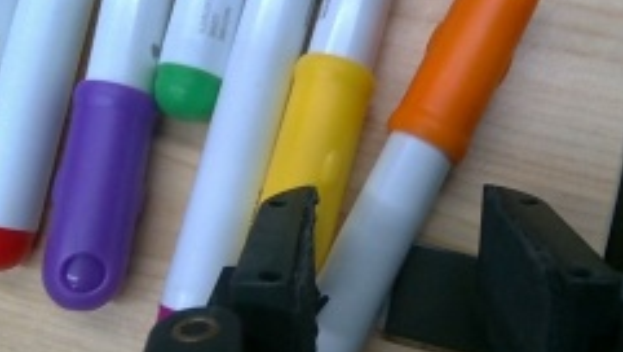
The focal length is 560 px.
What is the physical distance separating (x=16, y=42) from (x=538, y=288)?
11.9 centimetres

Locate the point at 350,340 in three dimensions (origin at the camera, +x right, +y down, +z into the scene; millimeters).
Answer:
(8, 34, 115)

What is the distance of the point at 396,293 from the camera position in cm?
12.0

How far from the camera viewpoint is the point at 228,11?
0.411 feet

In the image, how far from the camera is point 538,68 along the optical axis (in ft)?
0.412

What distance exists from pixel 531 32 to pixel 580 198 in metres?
0.040

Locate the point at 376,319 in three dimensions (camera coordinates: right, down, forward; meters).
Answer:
(0.014, 0.031, 0.119)

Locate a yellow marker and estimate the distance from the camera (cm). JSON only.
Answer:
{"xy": [321, 125], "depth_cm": 11.9}

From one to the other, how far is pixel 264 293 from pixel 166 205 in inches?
2.83

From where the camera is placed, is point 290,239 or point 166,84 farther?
point 166,84

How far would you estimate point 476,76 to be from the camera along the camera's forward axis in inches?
4.55

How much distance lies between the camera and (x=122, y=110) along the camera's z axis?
12.4cm

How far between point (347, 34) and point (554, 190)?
0.187ft

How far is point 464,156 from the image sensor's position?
0.125 metres

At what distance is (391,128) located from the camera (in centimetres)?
12.1

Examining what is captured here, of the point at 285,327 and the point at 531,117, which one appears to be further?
the point at 531,117

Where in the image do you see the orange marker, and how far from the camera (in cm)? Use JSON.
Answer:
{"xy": [461, 47], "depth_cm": 11.6}

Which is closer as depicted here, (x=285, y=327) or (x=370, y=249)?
(x=285, y=327)

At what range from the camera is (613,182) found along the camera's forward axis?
119 mm
